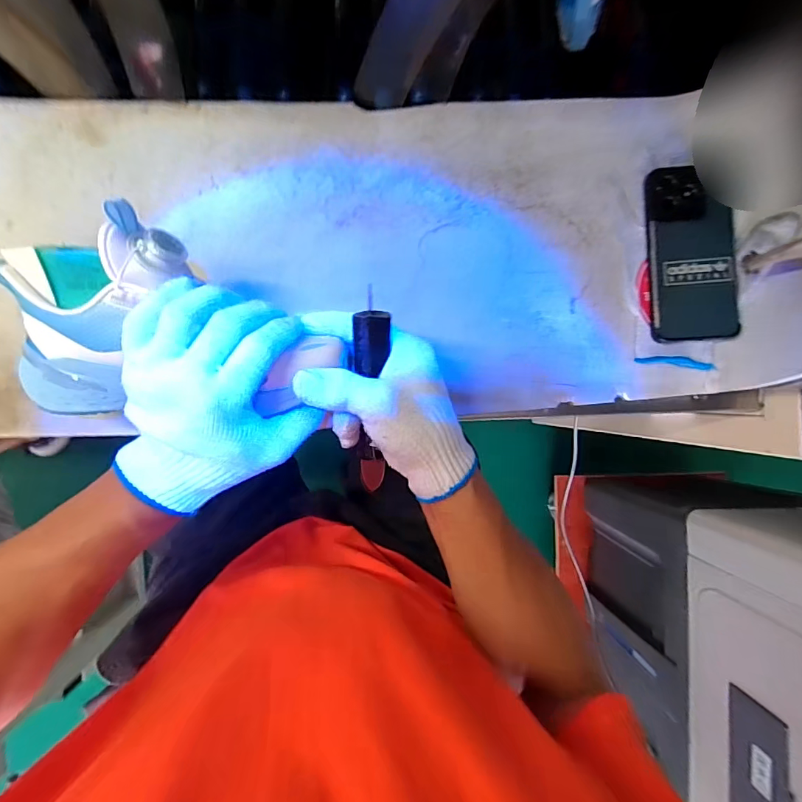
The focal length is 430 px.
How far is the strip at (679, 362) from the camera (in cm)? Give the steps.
Edges: (634, 357), (716, 367)
True size across the view ≈ 8.1 cm
Size in the image = √((716 - 634)² + (367 - 357)²) = 83 px
Distance from the camera = focal length · true size / size in the image = 430 · 8.1 / 83 = 42.0 cm
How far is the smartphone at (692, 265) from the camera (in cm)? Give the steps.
Edges: (686, 165), (695, 341)
True size across the view ≈ 16.7 cm
Size in the image = √((695 - 686)² + (341 - 165)²) = 176 px
Distance from the camera = focal length · true size / size in the image = 430 · 16.7 / 176 = 40.8 cm
